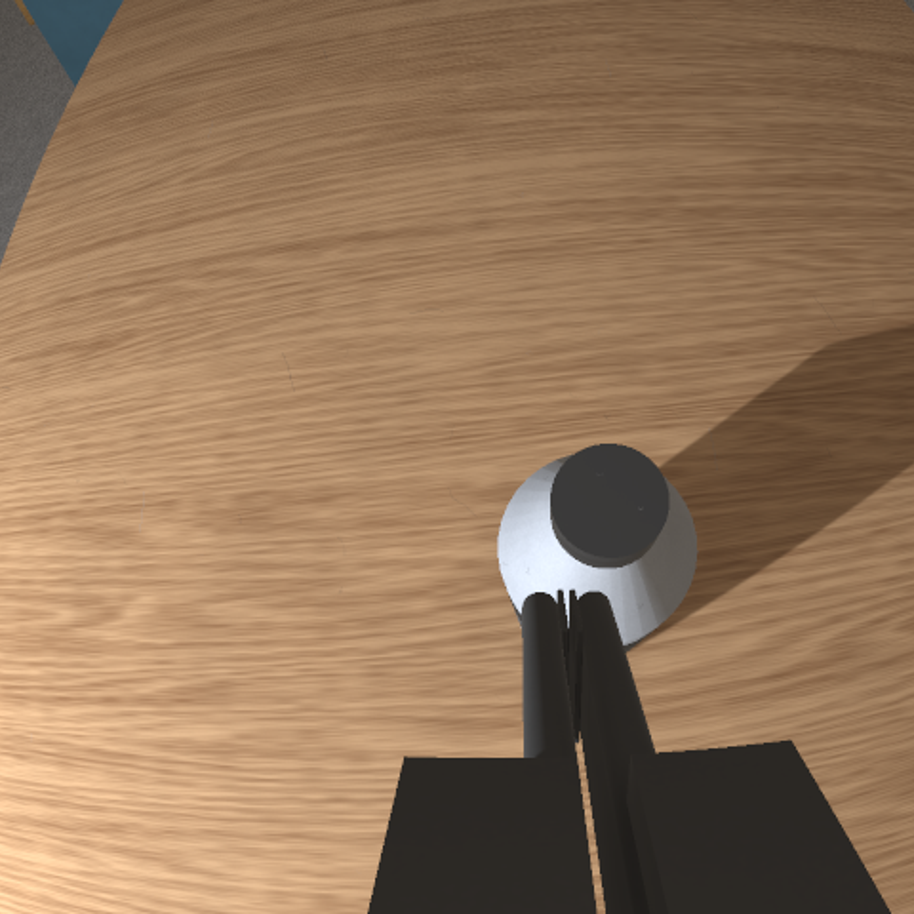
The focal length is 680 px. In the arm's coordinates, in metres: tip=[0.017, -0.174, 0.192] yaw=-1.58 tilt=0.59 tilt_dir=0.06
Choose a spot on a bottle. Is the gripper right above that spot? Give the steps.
Bottle: pixel (602, 532)
Where the gripper would land: (557, 686)
Offset right in the picture ≈ 0.012 m
Offset up in the picture ≈ 0.032 m
Picture right, in the arm's axes = (cos(yaw), sin(yaw)) = (cos(-1.58), sin(-1.58)) = (-0.009, -1.000)
Picture up, in the arm's axes = (-sin(yaw), cos(yaw)) = (1.000, -0.009)
Move = offset right × picture right + offset up × picture up = 0.012 × (-0.009, -1.000) + 0.032 × (1.000, -0.009) = (0.032, -0.012) m
Goal = tip + move = (0.017, -0.174) + (0.032, -0.012) = (0.049, -0.186) m
Distance to move = √(0.032² + (-0.012)²) = 0.034 m
Lined up (within 0.02 m)? 0.034 ≥ 0.02, so no
